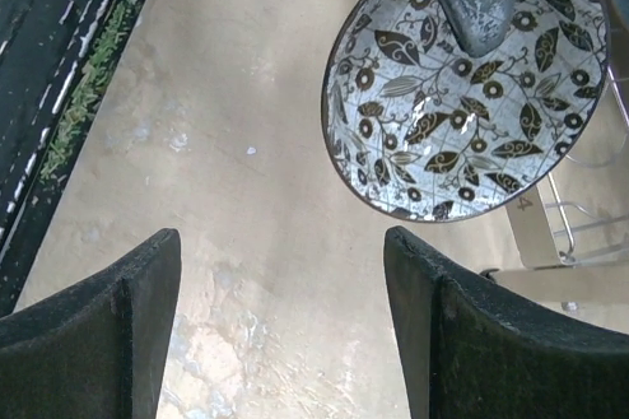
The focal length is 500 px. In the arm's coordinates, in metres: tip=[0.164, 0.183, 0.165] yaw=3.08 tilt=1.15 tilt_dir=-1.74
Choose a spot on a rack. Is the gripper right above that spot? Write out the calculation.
Rack: pixel (607, 205)
Where the gripper would land: (221, 275)
Error right in the picture ≈ 0.294 m
Error up in the picture ≈ 0.056 m
Picture right, in the arm's axes = (cos(yaw), sin(yaw)) = (cos(3.08), sin(3.08)) = (-0.998, 0.062)
Picture up, in the arm's axes = (-sin(yaw), cos(yaw)) = (-0.062, -0.998)
Move = error right × picture right + error up × picture up = 0.294 × (-0.998, 0.062) + 0.056 × (-0.062, -0.998) = (-0.297, -0.038) m
Target = tip + move = (0.164, 0.183) + (-0.297, -0.038) = (-0.133, 0.145) m
Length of the move = √((-0.297)² + (-0.038)²) = 0.299 m
Lined up (within 0.02 m)? 0.299 ≥ 0.02, so no
